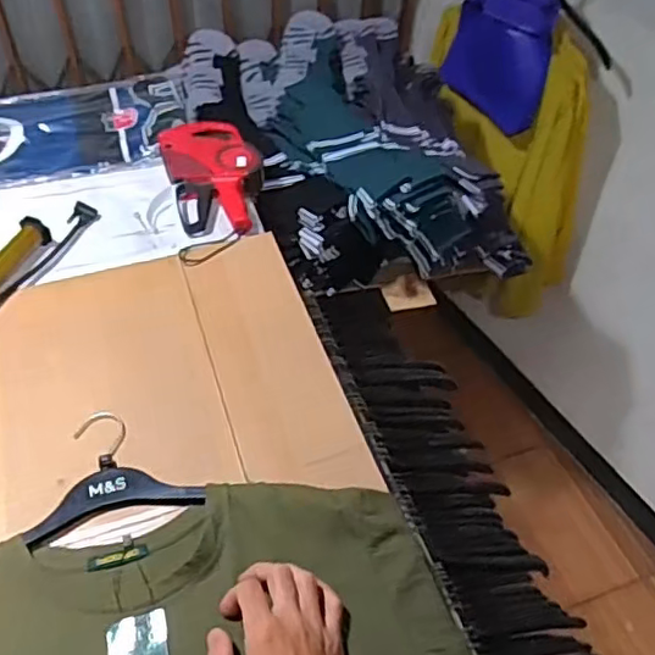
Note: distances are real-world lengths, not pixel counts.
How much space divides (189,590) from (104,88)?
969mm

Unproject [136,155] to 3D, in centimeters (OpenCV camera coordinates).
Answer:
(-30.3, -27.3, 108.5)

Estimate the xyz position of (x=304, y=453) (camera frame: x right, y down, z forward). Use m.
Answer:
(-0.023, 0.125, 0.690)

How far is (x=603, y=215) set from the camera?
75.30 inches

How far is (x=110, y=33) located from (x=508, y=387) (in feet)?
5.178

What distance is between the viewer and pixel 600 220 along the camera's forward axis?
6.289 feet

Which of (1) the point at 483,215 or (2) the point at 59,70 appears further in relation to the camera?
(2) the point at 59,70

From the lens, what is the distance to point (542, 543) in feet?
5.899

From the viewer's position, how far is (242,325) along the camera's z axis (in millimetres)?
809

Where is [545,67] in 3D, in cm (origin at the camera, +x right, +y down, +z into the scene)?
(45.1, -53.7, 139.5)

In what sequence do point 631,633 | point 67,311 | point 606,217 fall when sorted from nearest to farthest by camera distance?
point 67,311
point 631,633
point 606,217

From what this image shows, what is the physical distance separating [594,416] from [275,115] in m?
1.330

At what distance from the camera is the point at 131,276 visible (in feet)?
2.917

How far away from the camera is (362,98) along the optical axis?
119.7cm

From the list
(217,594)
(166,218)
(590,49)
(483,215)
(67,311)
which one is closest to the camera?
(217,594)

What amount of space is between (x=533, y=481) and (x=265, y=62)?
4.178 feet

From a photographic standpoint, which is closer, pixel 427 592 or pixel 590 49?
pixel 427 592

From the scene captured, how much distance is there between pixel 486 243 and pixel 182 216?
0.490 meters

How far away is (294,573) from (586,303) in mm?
1620

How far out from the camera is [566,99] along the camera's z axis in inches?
55.16

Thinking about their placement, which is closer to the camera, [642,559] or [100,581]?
[100,581]

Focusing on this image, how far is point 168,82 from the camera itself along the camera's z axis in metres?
1.230

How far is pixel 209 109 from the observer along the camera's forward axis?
114.1 centimetres
